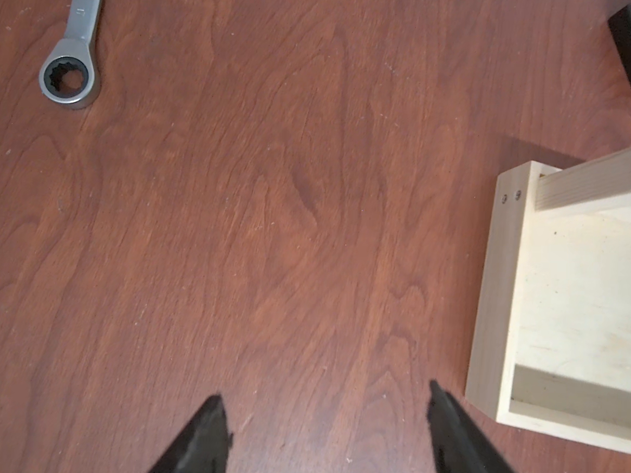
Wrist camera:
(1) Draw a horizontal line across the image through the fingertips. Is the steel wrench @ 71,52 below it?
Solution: No.
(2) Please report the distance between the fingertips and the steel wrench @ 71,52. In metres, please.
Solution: That's about 0.261 m.
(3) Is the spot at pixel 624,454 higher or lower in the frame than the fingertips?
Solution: In the frame, the spot at pixel 624,454 appears lower than the fingertips.
